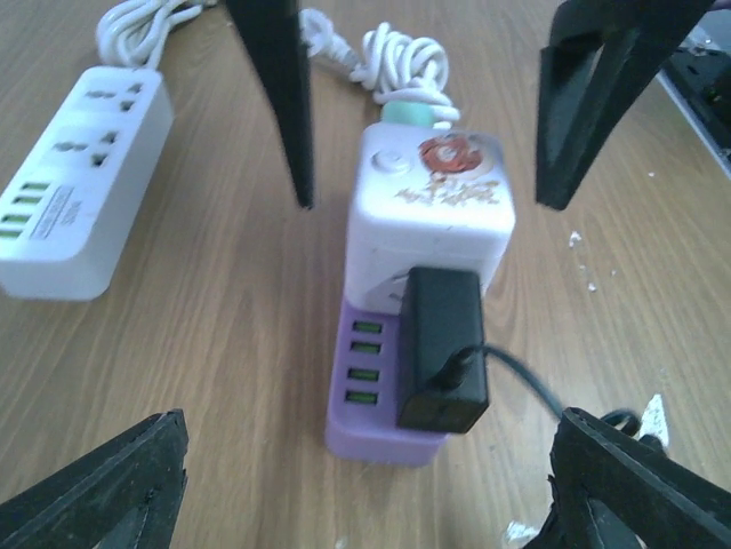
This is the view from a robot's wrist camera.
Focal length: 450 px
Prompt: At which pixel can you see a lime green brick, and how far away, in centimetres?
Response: not in this picture

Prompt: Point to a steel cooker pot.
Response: steel cooker pot not visible

Prompt: Locate a socket and estimate the distance from the camera (centimetres).
Response: (432, 195), 15.3 centimeters

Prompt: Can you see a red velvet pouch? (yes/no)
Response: no

